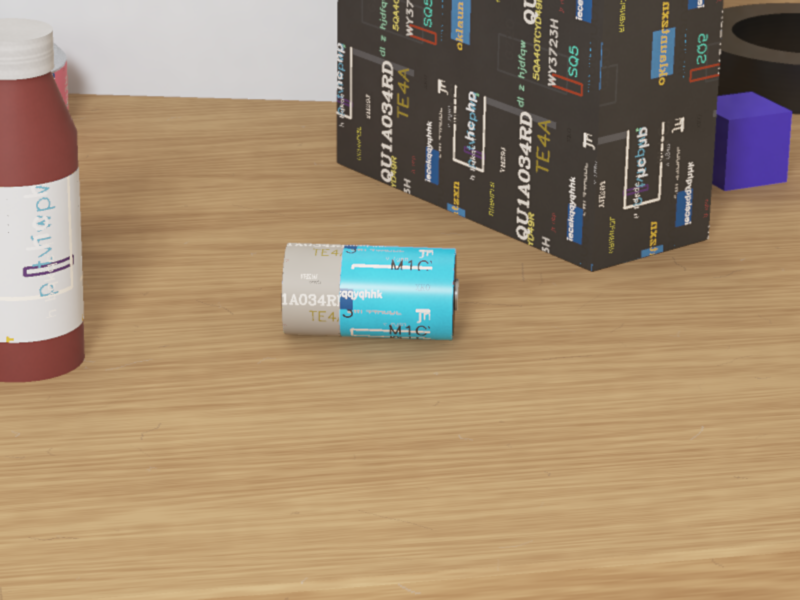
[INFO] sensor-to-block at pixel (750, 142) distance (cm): 106.6
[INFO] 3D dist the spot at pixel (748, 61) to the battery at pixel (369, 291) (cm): 35.2
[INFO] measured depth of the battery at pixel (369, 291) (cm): 89.0
